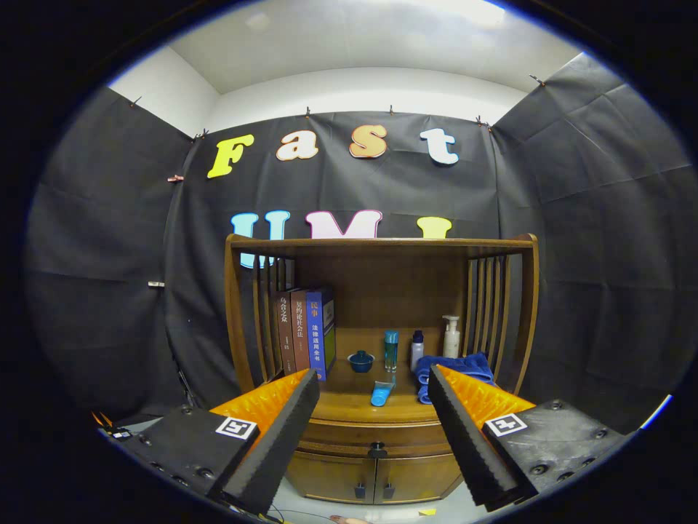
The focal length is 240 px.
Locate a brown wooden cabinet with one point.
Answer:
(377, 466)

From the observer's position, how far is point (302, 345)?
55.8 cm

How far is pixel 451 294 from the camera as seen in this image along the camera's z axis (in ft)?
2.250

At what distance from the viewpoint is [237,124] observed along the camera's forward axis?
135.2cm

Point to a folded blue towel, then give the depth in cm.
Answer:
(477, 366), 44.1 cm

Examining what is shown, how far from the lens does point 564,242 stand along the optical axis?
2.224ft

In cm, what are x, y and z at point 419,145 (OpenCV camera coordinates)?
(39.3, -78.4, 119.3)

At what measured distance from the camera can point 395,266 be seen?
720 mm

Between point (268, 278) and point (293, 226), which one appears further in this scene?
point (293, 226)

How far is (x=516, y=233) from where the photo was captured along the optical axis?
100.8 cm

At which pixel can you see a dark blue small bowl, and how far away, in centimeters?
(360,361), 58.7 centimeters

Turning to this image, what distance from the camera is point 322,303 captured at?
1.885ft

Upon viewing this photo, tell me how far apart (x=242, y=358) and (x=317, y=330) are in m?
0.208

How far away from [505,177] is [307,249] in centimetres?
126.8

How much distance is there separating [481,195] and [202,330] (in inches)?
69.70

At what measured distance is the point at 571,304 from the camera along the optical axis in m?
0.600

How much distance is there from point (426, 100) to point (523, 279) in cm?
174.3

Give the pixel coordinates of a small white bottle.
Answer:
[416,348]

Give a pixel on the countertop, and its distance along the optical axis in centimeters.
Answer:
(352, 405), 42.9 centimeters

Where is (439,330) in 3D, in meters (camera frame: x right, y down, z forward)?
(0.279, 0.246, 0.676)

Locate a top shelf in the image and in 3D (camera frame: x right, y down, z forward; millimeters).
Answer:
(381, 243), at (52, -34, 379)

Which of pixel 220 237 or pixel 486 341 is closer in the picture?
pixel 486 341

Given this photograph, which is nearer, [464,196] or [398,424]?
[398,424]
